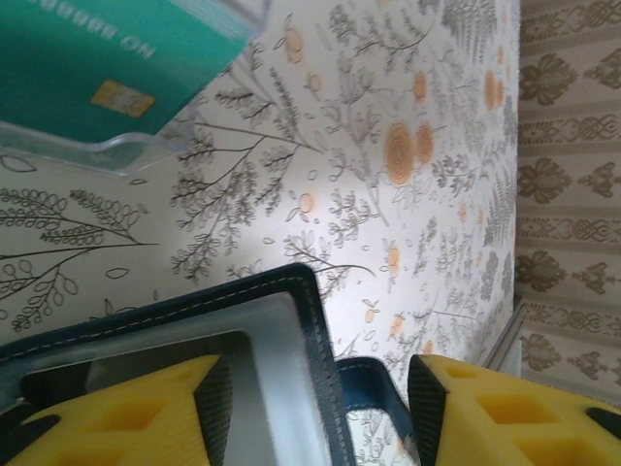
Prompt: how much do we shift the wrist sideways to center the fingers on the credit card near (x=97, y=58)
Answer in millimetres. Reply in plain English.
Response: The side offset from the fingertips to the credit card near (x=97, y=58) works out to 42 millimetres to the left.

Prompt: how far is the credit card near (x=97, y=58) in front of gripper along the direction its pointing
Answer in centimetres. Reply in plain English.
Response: Counting only the direction the gripper points, the credit card near (x=97, y=58) is ahead of the jaw tips by 0.8 centimetres.

